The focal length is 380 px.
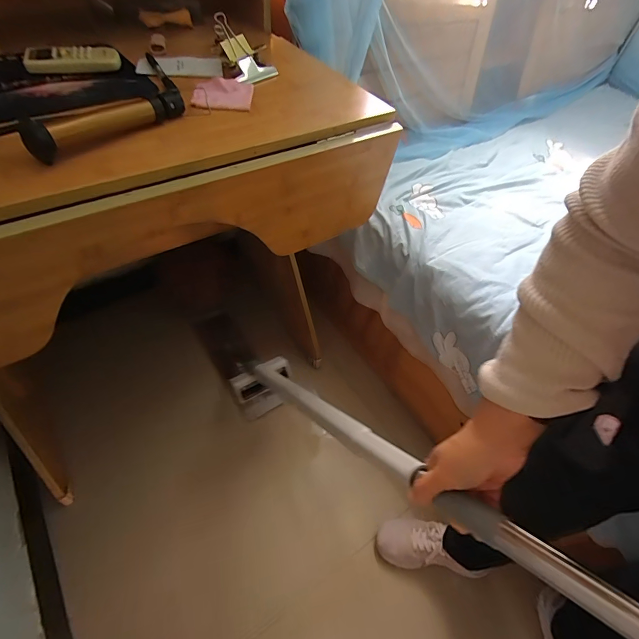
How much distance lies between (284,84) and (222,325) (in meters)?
0.788

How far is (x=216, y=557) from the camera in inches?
41.25

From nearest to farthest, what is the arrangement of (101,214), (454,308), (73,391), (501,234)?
(101,214)
(454,308)
(501,234)
(73,391)

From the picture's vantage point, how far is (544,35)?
51.58 inches

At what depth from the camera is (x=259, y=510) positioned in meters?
1.170

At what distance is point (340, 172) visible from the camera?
58.9 cm

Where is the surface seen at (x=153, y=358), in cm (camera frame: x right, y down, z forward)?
(-50.8, 12.0, 115.5)

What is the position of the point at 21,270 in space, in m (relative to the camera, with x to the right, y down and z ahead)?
(-0.324, -0.053, 0.412)

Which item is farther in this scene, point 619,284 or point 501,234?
point 501,234

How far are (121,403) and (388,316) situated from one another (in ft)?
2.629

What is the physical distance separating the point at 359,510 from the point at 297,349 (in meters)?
0.554

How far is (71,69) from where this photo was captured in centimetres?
54.5

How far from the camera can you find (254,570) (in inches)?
41.60

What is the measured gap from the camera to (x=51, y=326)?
0.504 meters

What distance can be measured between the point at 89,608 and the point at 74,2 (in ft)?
3.897

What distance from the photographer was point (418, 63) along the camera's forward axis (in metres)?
1.030

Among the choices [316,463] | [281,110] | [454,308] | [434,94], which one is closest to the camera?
[281,110]

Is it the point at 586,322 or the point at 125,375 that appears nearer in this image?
the point at 586,322

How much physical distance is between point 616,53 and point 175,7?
1839 mm

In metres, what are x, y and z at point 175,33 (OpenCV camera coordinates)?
(-0.258, -0.515, 0.680)

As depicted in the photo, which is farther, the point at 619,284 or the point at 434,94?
the point at 434,94

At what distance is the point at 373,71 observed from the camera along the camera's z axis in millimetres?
964

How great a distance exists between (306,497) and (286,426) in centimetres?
23.4
